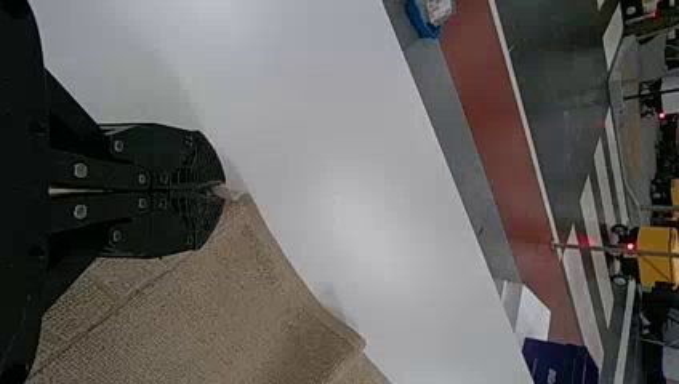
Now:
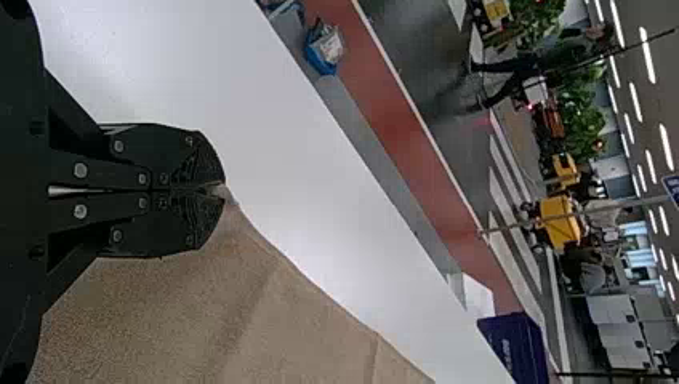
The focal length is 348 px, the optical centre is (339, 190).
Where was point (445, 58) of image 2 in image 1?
[571, 40]
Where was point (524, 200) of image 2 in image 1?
[619, 222]
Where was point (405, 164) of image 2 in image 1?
[490, 153]
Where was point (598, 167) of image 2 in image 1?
out of view
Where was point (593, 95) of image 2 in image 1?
out of view
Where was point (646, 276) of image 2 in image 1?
out of view
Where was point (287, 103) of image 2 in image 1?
[355, 55]
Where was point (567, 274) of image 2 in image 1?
[647, 315]
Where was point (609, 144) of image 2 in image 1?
out of view
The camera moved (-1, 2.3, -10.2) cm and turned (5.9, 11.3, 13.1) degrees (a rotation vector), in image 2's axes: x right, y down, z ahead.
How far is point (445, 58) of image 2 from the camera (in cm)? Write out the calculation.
Match in image 1: (571, 40)
Lens distortion: small
Without the rotation = (571, 40) rotated by (-5.9, -11.3, -13.1) degrees = (446, 57)
Shift in x = 446 − 445 = 1 px, too small to triangulate
Estimated depth ≈ 458.5 cm
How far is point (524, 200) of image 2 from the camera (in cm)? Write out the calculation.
Match in image 1: (619, 222)
Lens distortion: small
Without the rotation = (619, 222) rotated by (-5.9, -11.3, -13.1) degrees = (526, 202)
Shift in x = 526 − 524 = 2 px, too small to triangulate
Estimated depth ≈ 636.4 cm
